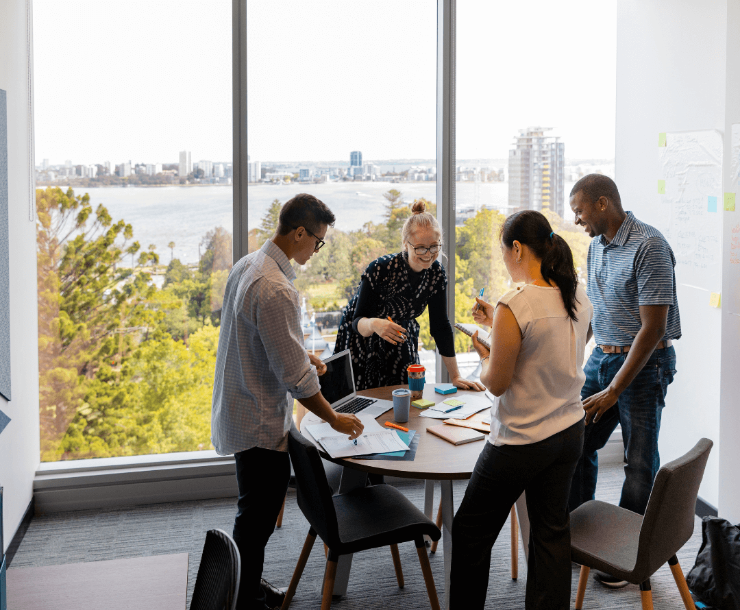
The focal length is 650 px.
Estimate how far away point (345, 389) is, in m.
2.805
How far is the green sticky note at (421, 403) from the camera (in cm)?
290.6
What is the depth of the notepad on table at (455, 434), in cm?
254.9
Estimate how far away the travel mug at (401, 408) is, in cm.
267.4
